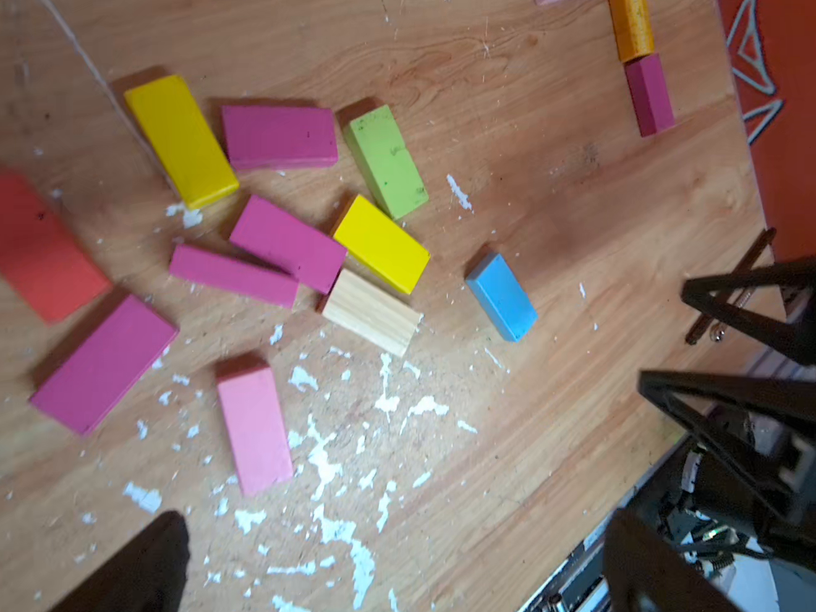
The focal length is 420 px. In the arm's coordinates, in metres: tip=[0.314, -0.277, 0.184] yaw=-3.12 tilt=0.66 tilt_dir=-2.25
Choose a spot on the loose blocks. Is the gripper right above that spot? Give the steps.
Loose blocks: pixel (283, 246)
Spot straight below the gripper: (276, 400)
Error right in the picture: about 0.004 m
Error up in the picture: about 0.078 m
Picture right, in the arm's axes = (cos(yaw), sin(yaw)) = (cos(-3.12), sin(-3.12)) = (-1.000, -0.022)
Picture up, in the arm's axes = (-sin(yaw), cos(yaw)) = (0.022, -1.000)
Move = error right * picture right + error up * picture up = 0.004 * (-1.000, -0.022) + 0.078 * (0.022, -1.000) = (-0.002, -0.078) m
Goal = tip + move = (0.314, -0.277) + (-0.002, -0.078) = (0.312, -0.355) m
Length of the move = sqrt((-0.002)^2 + (-0.078)^2) = 0.078 m
Lined up (within 0.02 m)? 0.078 >= 0.02, so no
